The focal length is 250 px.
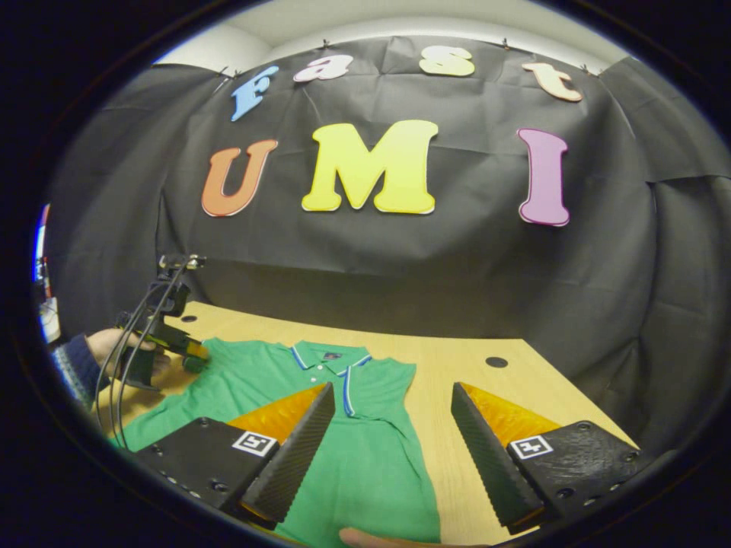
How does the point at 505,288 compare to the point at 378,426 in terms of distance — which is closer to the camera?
the point at 378,426

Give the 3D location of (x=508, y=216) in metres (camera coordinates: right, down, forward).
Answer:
(0.340, -0.163, 0.502)

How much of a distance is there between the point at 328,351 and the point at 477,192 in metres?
0.546

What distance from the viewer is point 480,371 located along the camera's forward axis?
1.392 ft

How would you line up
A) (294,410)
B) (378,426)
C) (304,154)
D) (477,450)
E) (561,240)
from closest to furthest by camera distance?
(477,450) → (294,410) → (378,426) → (561,240) → (304,154)

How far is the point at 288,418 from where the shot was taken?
98 millimetres

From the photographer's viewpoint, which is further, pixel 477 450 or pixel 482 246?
pixel 482 246

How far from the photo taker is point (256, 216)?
0.646m

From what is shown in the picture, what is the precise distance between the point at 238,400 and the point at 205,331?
1.067ft

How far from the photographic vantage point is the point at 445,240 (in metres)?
0.548

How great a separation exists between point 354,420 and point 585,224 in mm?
746

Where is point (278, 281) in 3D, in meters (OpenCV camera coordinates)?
(-0.244, 0.021, 0.650)

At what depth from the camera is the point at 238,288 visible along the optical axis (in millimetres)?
681

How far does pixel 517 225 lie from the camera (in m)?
0.499

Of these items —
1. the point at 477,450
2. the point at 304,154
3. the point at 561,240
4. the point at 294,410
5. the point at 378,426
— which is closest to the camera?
the point at 477,450

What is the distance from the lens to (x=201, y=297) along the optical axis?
0.733 metres

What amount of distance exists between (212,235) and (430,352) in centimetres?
76.4

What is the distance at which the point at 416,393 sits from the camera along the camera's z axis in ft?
1.214

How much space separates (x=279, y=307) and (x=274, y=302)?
0.023m

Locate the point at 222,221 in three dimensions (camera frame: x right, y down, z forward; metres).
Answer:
(-0.465, -0.190, 0.671)

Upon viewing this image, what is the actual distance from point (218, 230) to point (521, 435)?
85.3 cm

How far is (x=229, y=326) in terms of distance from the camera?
589mm

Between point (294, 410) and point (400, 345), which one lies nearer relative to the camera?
point (294, 410)
